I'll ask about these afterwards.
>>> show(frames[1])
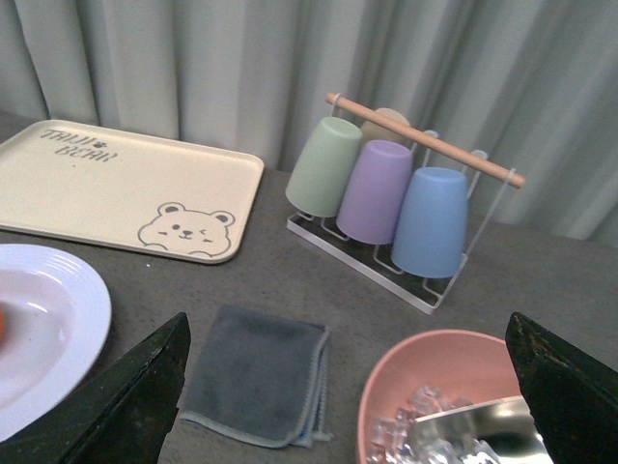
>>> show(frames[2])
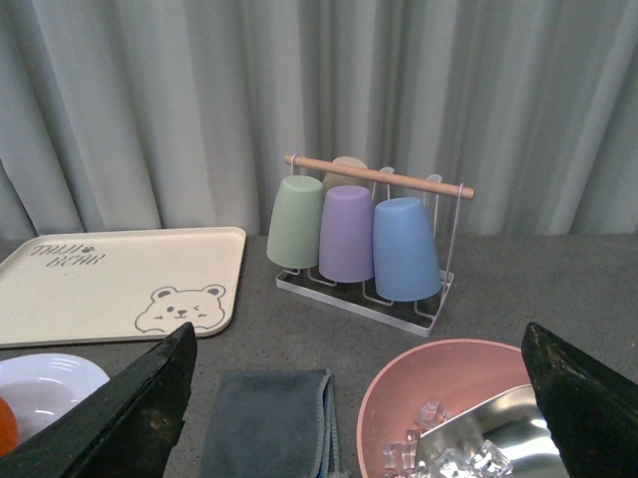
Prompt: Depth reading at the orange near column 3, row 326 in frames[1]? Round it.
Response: 14 inches

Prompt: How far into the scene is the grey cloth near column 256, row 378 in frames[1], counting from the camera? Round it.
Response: 14 inches

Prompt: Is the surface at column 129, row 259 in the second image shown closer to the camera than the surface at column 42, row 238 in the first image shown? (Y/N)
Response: N

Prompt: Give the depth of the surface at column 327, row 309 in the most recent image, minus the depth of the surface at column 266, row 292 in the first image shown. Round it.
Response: 4 inches

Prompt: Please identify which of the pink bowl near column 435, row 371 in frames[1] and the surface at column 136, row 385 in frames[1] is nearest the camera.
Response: The surface at column 136, row 385 in frames[1]

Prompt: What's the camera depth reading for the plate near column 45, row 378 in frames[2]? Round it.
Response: 17 inches

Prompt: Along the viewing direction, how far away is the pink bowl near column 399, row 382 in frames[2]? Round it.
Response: 13 inches

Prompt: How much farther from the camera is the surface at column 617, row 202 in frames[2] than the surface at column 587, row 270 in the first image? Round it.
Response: 4 inches

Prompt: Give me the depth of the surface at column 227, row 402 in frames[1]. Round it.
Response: 13 inches

